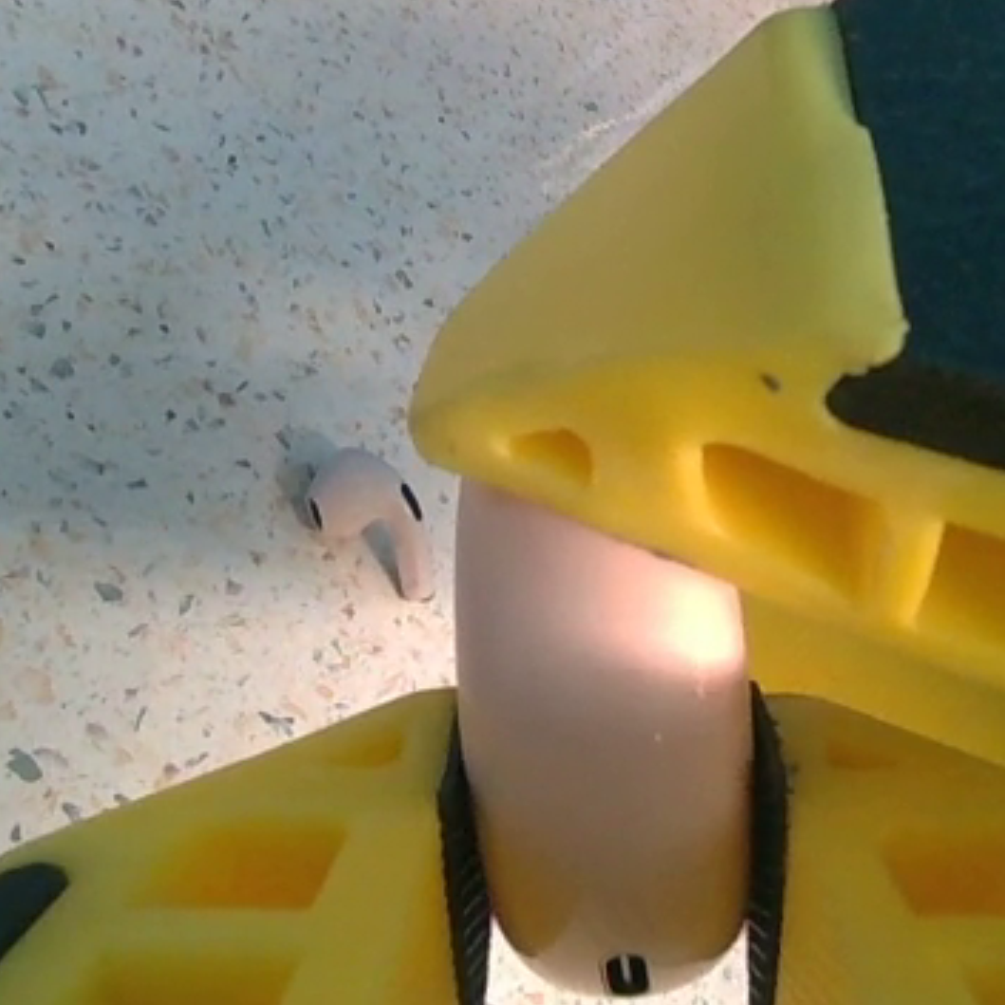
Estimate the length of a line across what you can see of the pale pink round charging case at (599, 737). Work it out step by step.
True size ≈ 2.0 cm
Edge pixels: (462, 737), (747, 737)
Size in the image = 747 - 462 = 285 px
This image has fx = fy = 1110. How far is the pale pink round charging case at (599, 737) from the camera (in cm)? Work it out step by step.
Depth = focal length × true size / size in the image = 1110 × 2.0 / 285 = 7.8 cm
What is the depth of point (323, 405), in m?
0.209
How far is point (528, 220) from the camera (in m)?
0.289
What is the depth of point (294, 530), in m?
0.193
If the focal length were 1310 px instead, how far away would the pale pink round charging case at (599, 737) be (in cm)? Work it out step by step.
Depth = focal length × true size / size in the image = 1310 × 2.0 / 285 = 9.2 cm
